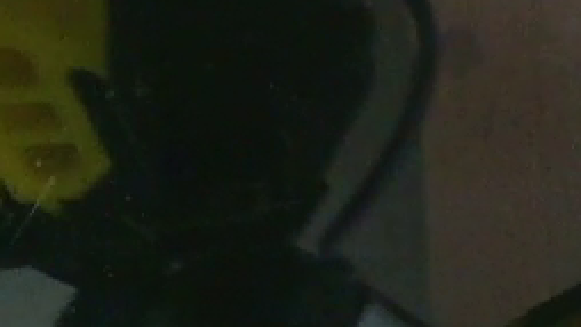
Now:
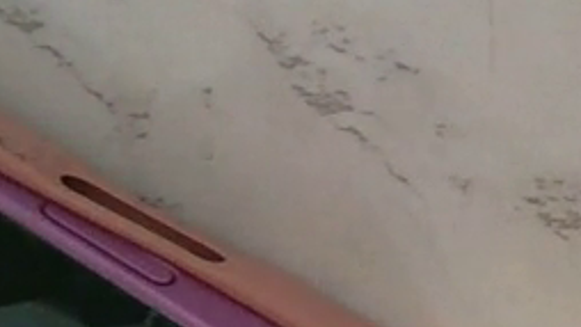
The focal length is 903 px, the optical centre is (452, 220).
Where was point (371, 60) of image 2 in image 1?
out of view
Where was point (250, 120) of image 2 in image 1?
out of view
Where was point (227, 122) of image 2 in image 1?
out of view
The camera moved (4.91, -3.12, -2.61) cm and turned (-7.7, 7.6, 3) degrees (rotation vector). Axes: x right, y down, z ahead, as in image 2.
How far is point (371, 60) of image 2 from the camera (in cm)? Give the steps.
Same point in image 1: out of view, so can't triangulate
Depth ≈ 10.1 cm
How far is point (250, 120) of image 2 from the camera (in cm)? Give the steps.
Same point in image 1: out of view, so can't triangulate
Depth ≈ 10.8 cm
